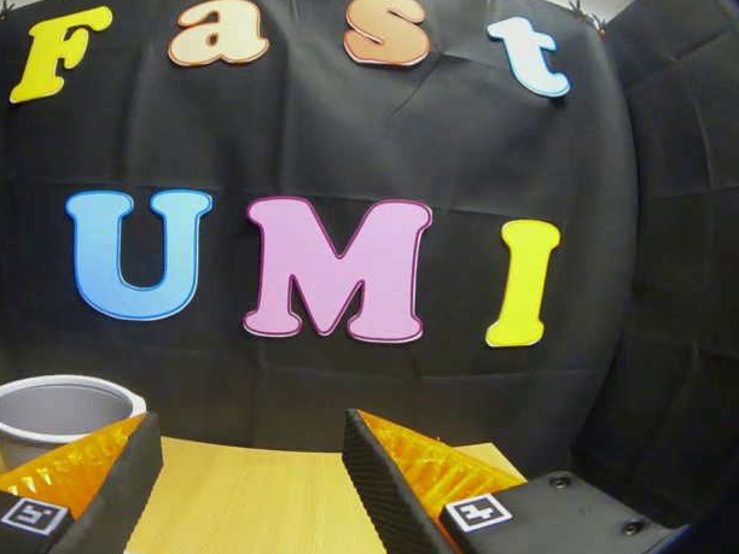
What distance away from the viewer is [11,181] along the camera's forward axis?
54.0 centimetres

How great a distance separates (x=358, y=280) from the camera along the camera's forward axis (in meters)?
0.667

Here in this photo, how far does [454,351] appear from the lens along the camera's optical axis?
709 millimetres

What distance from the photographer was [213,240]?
62.9 centimetres

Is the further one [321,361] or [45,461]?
[321,361]

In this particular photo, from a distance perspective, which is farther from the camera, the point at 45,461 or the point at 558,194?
the point at 558,194

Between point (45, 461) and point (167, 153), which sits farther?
point (167, 153)

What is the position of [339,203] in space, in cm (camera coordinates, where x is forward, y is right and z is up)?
(65.1, -4.7, 14.2)

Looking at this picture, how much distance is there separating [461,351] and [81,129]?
90.0 centimetres

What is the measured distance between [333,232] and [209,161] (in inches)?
10.52

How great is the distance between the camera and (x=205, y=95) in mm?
606

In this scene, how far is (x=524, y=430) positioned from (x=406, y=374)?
0.365 metres

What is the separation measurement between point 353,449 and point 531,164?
2.399 ft

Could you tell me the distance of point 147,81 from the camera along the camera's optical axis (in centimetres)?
58.1

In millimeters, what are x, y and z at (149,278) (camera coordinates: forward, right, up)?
(621, -397, -7)

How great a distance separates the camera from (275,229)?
2.091ft

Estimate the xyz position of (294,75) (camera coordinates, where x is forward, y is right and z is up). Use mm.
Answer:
(631, -115, 430)

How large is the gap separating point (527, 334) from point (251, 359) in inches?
21.33

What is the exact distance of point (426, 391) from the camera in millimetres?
711

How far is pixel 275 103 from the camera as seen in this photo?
2.056 ft

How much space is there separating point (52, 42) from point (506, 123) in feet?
3.422
